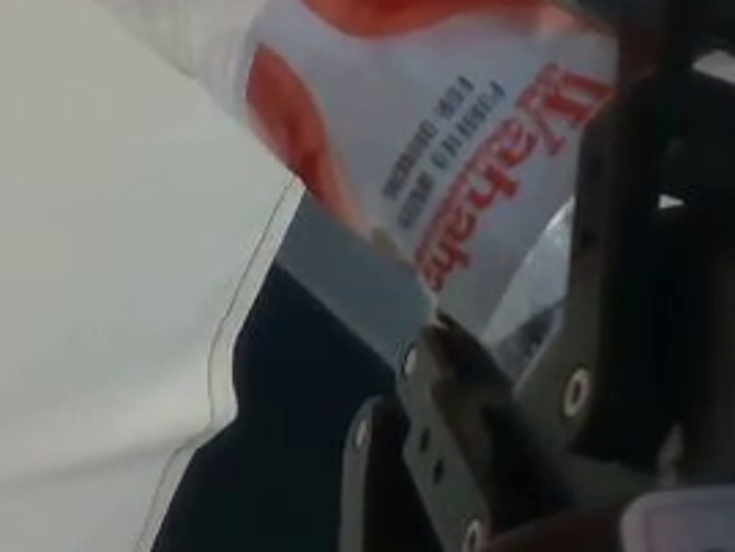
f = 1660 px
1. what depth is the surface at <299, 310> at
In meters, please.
1.693
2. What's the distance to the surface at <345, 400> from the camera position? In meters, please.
1.642
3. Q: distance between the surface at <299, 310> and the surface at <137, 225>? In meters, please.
0.987
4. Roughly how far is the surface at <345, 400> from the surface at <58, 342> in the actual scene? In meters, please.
0.927
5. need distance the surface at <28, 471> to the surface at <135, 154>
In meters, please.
0.200
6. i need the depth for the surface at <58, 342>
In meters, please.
0.727
